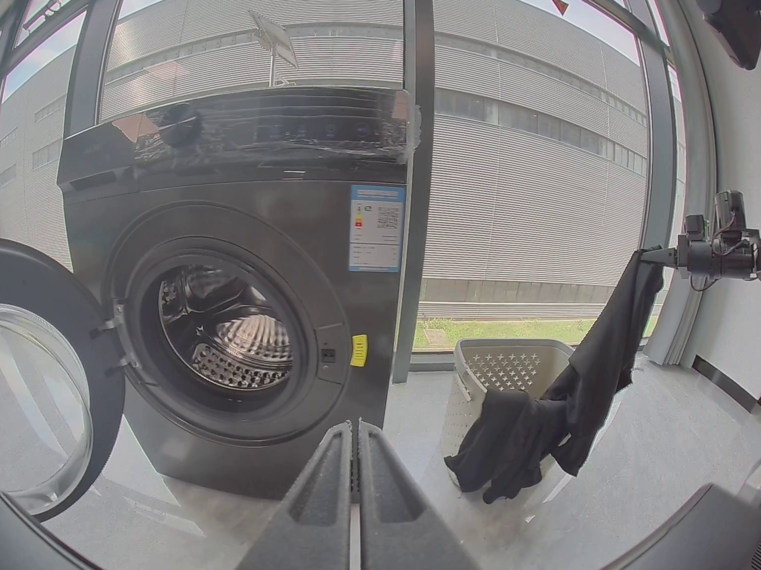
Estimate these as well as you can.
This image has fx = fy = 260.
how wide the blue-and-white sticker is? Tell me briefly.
Somewhere near 0.066 meters.
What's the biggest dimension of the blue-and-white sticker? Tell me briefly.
around 0.108 meters
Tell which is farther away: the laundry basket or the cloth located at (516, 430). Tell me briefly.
Farther: the laundry basket
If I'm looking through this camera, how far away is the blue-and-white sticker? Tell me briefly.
Somewhere near 0.308 meters.
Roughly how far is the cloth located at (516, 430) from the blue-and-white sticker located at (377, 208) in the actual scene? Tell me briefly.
My estimate is 0.486 meters.
